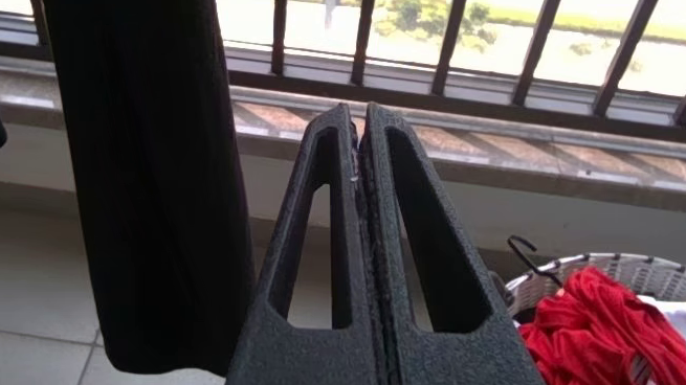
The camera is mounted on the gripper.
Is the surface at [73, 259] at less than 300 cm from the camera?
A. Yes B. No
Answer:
A.
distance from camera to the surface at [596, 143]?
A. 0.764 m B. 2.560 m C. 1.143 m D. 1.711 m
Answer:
C.
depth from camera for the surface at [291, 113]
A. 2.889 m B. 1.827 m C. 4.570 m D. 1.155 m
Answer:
D.
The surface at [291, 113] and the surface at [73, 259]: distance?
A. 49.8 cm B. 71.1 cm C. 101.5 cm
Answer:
A.
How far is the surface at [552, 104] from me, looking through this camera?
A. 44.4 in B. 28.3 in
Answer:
A.
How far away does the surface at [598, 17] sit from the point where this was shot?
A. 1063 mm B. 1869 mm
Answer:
A.
